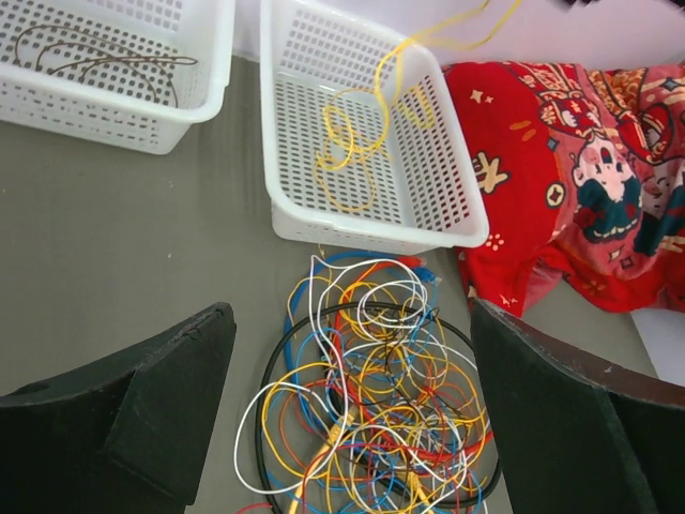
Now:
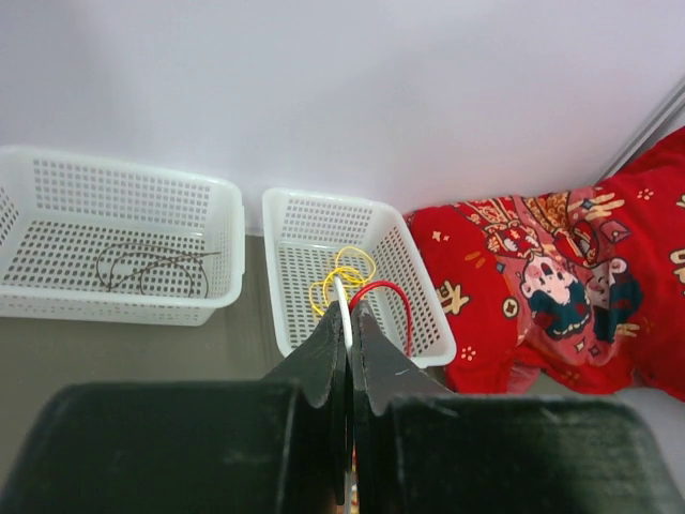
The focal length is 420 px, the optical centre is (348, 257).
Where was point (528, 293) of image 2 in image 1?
[579, 181]
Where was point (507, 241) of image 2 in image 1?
[566, 114]
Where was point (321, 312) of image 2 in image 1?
[322, 163]
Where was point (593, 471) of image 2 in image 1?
on the gripper
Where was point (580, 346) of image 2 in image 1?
[615, 254]
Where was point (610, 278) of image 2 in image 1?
[677, 179]
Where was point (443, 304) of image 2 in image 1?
[477, 178]
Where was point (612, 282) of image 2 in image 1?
[679, 183]
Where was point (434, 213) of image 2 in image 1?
[476, 69]
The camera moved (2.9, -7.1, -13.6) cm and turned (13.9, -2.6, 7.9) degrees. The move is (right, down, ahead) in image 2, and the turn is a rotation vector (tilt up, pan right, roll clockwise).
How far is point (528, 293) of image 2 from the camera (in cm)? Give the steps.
Match in image 1: (579, 181)
Lens distortion: small
Corrected for the turn = (579, 181) rotated by (-13.9, 2.6, -7.9) degrees = (593, 250)
Shift in x = 593 − 528 = 65 px
Pixels from centre = 593 − 348 = 245 px
Depth = (focal length × move right − pixels from centre × move ahead) ÷ shift = (420 × 2.9 − 245 × (-13.6)) ÷ 65 = (1218 − (-3332)) ÷ 65 = 4550 ÷ 65 = 70.0 cm
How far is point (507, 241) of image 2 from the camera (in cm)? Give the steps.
Match in image 1: (566, 114)
Lens distortion: small
Corrected for the turn = (566, 114) rotated by (-13.9, 2.6, -7.9) degrees = (563, 190)
Shift in x = 563 − 507 = 56 px
Pixels from centre = 563 − 348 = 215 px
Depth = (focal length × move right − pixels from centre × move ahead) ÷ shift = (420 × 2.9 − 215 × (-13.6)) ÷ 56 = (1218 − (-2924)) ÷ 56 = 4142 ÷ 56 = 74.0 cm
